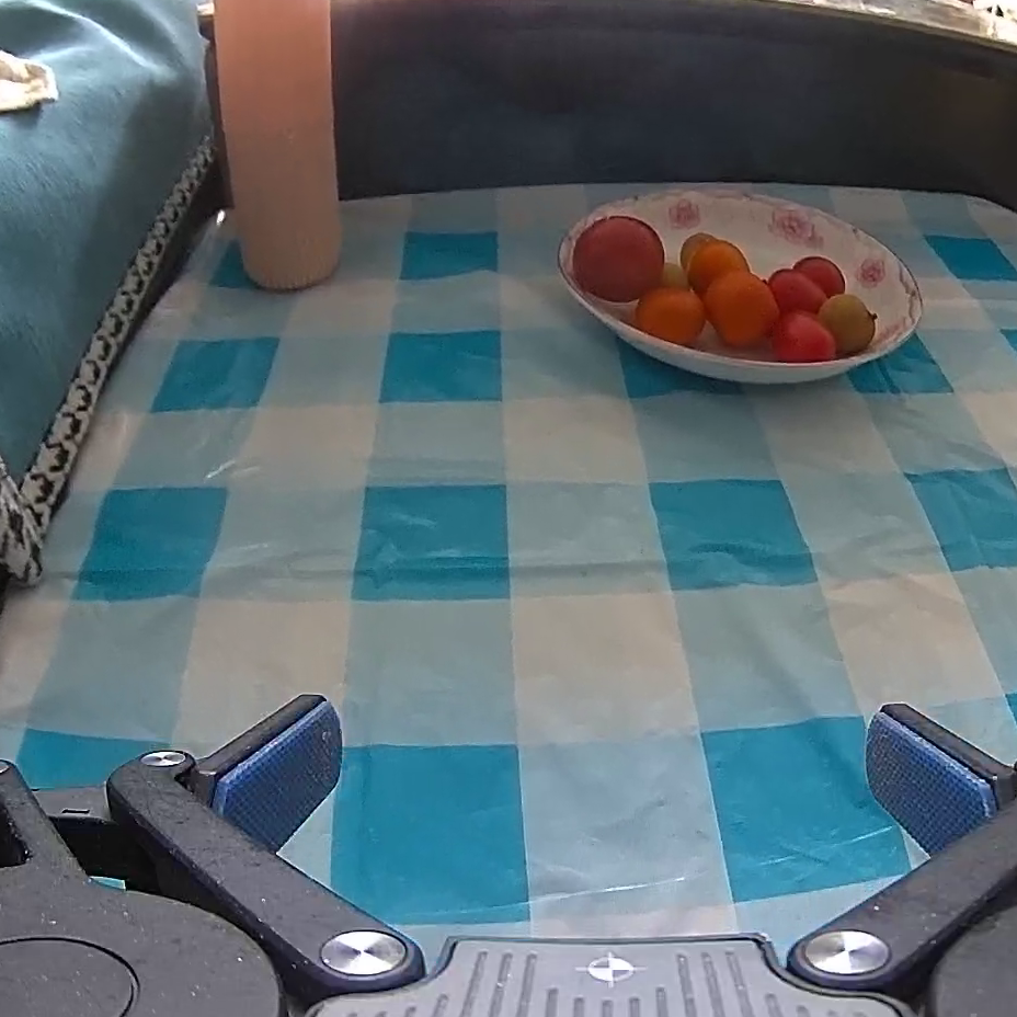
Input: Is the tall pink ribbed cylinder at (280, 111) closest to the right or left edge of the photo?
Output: left
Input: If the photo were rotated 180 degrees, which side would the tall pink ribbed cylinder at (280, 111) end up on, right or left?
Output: right
